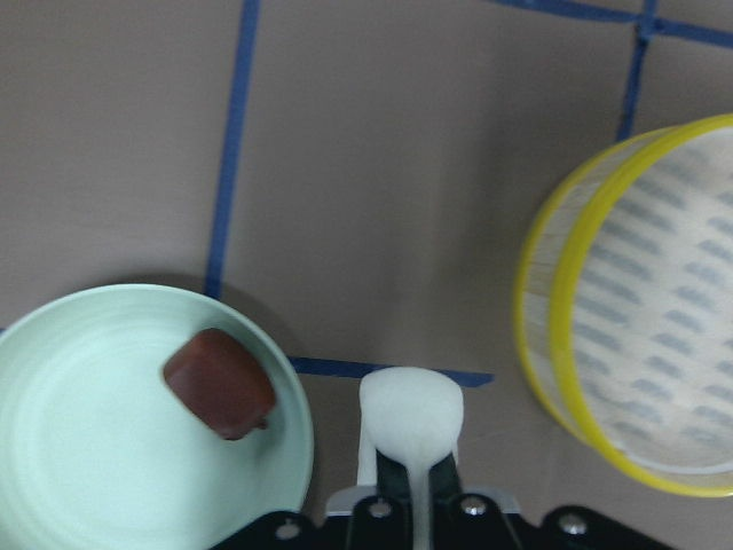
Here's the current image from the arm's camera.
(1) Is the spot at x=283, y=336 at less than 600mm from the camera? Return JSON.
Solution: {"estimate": true}
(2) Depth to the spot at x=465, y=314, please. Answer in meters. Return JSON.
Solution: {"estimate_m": 0.341}
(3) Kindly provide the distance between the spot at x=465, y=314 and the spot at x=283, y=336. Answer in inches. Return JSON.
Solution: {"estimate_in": 4.6}
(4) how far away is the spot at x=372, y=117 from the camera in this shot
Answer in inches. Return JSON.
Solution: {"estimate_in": 12.7}
